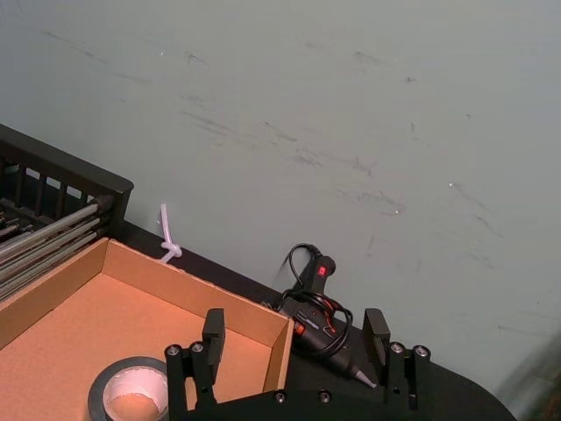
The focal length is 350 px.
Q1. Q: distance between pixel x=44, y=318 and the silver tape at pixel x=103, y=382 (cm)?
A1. 9.3cm

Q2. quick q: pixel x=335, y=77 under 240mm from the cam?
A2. no

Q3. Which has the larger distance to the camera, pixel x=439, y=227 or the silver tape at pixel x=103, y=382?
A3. pixel x=439, y=227

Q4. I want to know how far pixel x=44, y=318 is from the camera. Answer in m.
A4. 0.273m

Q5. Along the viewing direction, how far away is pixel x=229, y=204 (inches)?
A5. 16.4in

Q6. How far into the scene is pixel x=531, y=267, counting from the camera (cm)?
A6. 38.4cm

